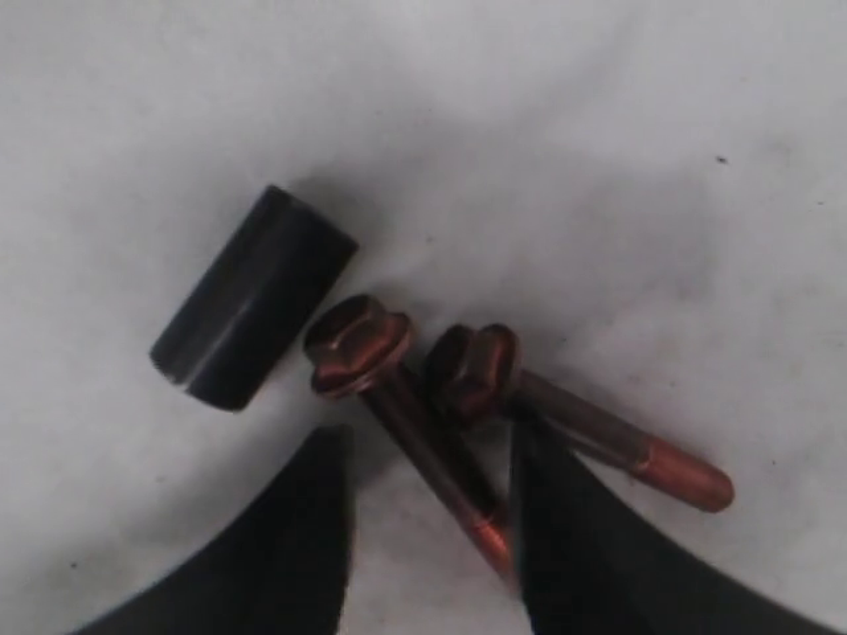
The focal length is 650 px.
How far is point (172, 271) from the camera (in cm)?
11.1
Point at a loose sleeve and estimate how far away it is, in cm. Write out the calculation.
Position in the image: (252, 315)
Edge pixels: (188, 392), (317, 213)
Apparent size = √((317 - 188)² + (392 - 213)²) = 221 px
Real size ≈ 3.3 cm
Depth = focal length × real size / apparent size = 650 × 3.3 / 221 = 9.7 cm
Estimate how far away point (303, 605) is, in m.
0.078
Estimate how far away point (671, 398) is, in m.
0.143
